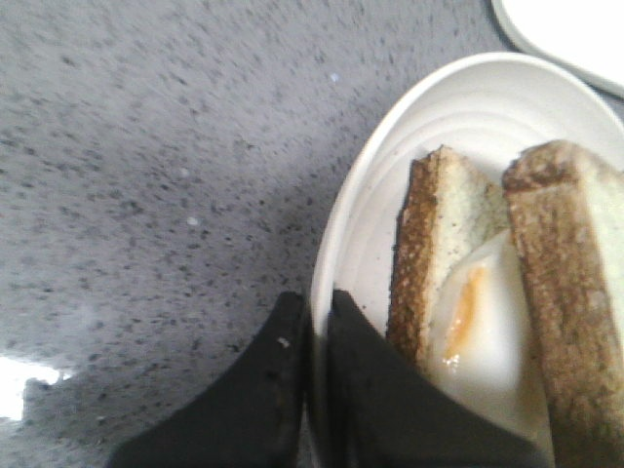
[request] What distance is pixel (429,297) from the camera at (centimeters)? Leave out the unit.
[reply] 15.1
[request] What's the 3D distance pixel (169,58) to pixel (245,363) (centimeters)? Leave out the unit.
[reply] 12.9
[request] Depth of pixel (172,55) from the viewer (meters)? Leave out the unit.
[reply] 0.176
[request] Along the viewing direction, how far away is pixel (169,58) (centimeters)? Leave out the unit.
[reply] 17.5
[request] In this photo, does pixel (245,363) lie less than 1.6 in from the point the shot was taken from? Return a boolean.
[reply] false
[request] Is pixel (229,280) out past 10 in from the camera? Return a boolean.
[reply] false
